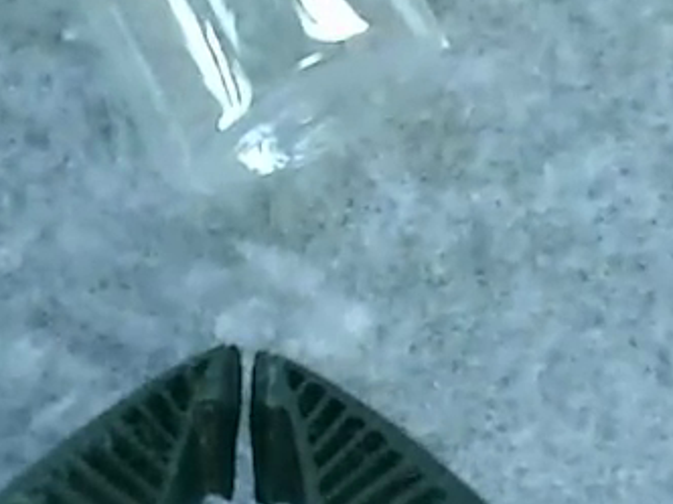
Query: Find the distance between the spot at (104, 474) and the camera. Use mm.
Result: Somewhere near 104 mm.
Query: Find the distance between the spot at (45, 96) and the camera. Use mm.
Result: Somewhere near 145 mm.
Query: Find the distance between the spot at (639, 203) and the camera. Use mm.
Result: Somewhere near 140 mm.
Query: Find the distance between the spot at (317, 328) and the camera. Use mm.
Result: Somewhere near 140 mm.
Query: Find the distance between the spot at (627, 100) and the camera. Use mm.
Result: Somewhere near 141 mm.
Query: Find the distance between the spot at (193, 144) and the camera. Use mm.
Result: Somewhere near 143 mm.
